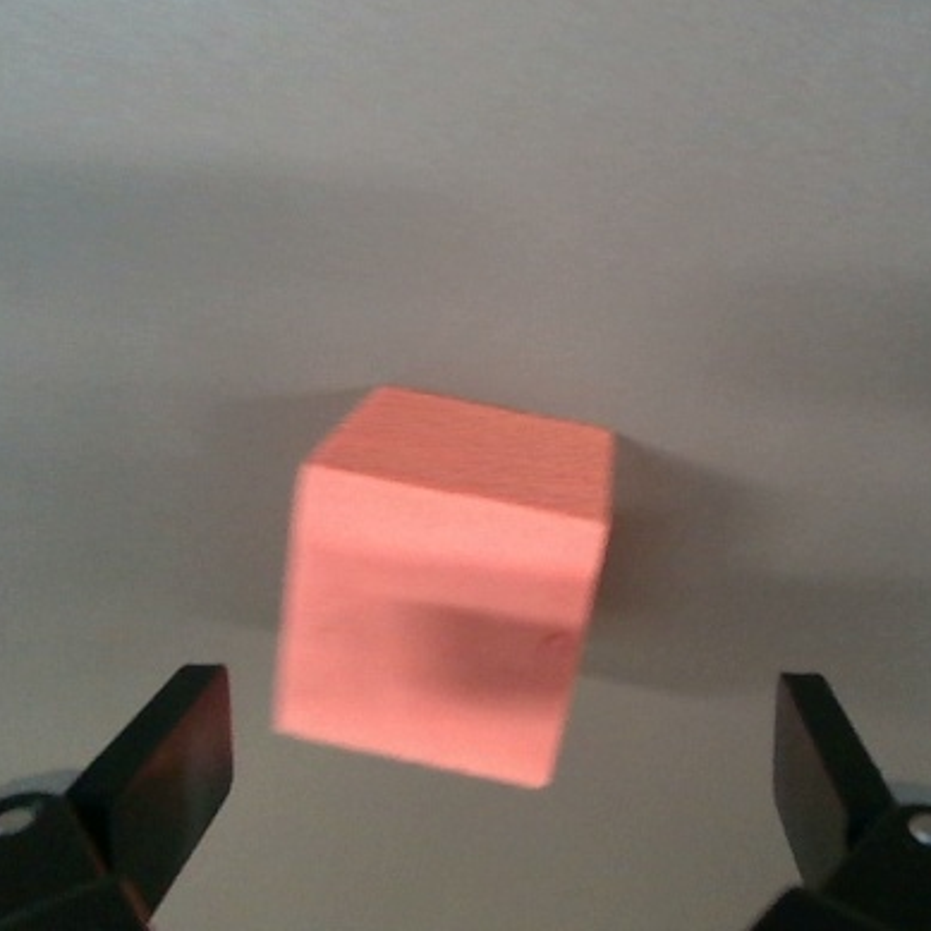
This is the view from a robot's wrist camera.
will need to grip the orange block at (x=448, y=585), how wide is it Something like 0.06 m.
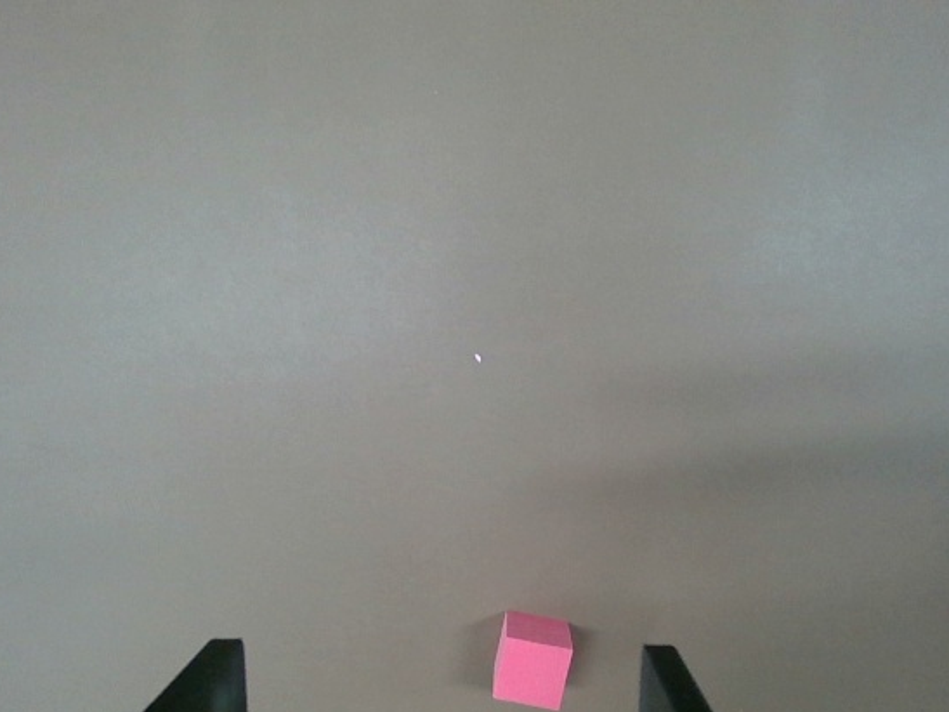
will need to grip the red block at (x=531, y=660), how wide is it Something like 0.07 m.
